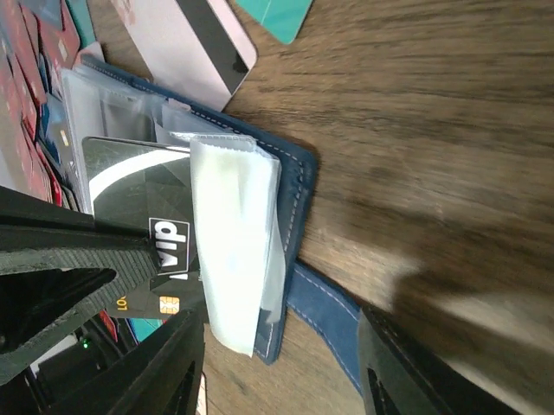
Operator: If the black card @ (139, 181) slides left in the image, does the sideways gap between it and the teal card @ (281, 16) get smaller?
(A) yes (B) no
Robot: (B)
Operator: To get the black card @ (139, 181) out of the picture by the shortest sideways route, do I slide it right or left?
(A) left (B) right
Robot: (A)
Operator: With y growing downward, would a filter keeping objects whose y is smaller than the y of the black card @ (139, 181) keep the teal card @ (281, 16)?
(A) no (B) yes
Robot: (B)
